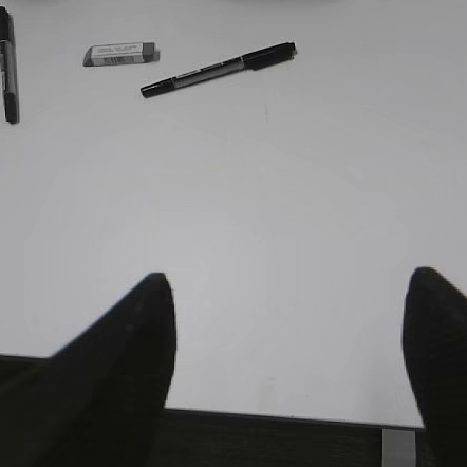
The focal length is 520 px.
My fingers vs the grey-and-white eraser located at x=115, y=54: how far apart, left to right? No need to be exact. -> 145 millimeters to the left
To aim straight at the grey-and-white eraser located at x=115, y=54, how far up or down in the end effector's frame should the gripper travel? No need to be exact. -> 4 millimeters up
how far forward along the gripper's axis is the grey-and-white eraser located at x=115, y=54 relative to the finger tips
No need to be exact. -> 369 millimeters
